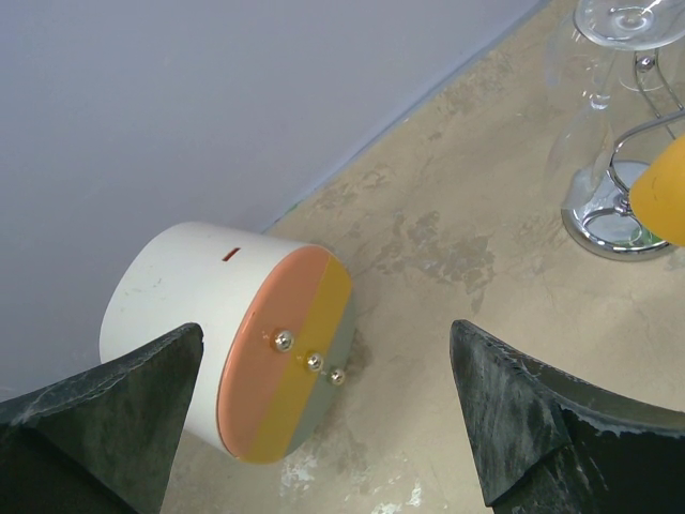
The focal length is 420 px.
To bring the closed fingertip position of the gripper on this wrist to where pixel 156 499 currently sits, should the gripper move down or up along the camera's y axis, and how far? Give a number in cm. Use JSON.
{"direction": "down", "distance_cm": 4.0}

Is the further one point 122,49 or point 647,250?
point 647,250

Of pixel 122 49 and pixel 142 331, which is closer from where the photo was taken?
pixel 142 331

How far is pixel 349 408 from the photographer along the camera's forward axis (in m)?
0.548

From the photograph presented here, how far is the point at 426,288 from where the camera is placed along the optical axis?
589 millimetres

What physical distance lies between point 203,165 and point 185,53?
0.500ft

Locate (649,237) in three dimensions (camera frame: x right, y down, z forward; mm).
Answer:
(376, -29, 514)

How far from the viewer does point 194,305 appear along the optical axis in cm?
37.7

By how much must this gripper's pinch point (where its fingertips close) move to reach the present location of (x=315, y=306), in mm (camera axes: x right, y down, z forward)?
(-26, 24, 292)

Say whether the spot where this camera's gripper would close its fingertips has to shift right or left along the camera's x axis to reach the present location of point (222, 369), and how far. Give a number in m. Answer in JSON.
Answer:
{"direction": "left", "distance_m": 0.096}

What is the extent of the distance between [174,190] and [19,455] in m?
0.573

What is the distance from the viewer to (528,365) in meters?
0.099

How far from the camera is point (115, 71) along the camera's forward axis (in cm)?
45.6

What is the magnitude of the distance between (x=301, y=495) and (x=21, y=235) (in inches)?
18.54

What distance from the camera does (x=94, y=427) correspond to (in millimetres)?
85

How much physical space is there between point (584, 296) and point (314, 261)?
350mm

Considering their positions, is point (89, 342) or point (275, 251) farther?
point (89, 342)

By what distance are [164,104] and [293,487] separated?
50.5 centimetres

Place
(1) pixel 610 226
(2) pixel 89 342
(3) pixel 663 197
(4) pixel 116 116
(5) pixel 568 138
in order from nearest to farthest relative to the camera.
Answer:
1. (3) pixel 663 197
2. (5) pixel 568 138
3. (4) pixel 116 116
4. (1) pixel 610 226
5. (2) pixel 89 342

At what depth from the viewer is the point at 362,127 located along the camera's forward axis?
2.381 feet

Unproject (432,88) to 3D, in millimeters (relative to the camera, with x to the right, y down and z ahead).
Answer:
(154, -312, 751)

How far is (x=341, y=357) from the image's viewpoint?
531 mm

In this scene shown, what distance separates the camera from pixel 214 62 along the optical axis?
0.514m

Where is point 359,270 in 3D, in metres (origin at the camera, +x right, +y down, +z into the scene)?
(0.017, 0.015, 0.635)

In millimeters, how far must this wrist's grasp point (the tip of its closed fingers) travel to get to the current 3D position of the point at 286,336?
242

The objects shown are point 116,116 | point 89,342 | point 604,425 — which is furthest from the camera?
point 89,342

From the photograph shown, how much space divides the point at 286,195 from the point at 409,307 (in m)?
0.295
